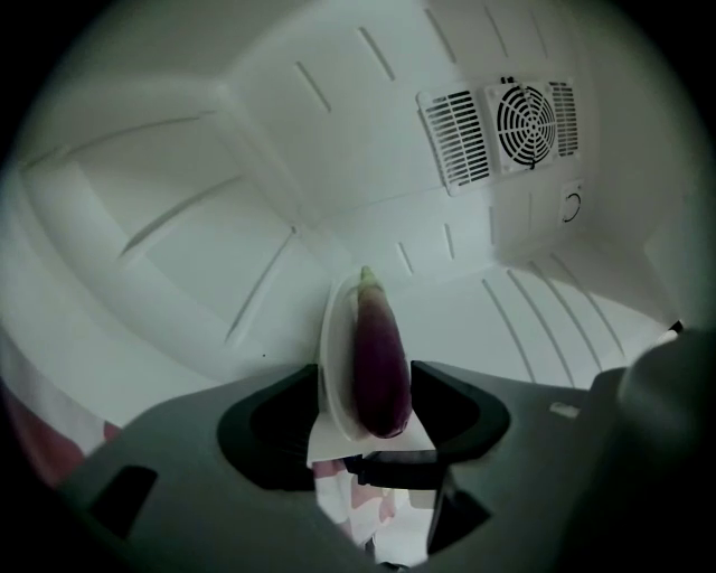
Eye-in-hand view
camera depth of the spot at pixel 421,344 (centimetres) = 21.5
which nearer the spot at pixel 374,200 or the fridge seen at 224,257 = fridge seen at 224,257
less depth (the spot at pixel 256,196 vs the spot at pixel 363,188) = spot at pixel 256,196
